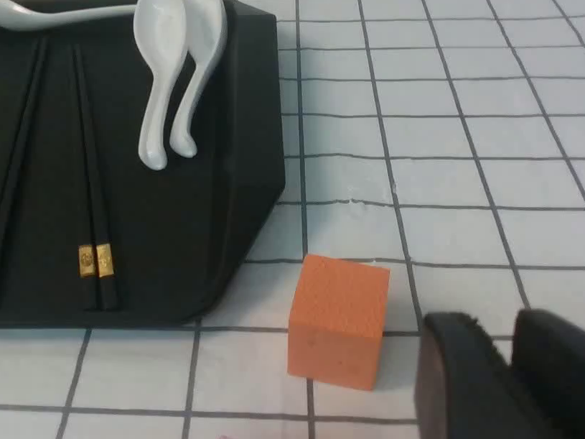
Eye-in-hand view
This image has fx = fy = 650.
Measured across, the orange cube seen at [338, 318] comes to 3.4 cm.
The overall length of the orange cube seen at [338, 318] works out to 4.8 cm.
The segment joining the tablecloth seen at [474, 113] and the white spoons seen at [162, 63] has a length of 18.5 cm.
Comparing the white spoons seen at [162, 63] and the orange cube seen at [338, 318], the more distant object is the white spoons.
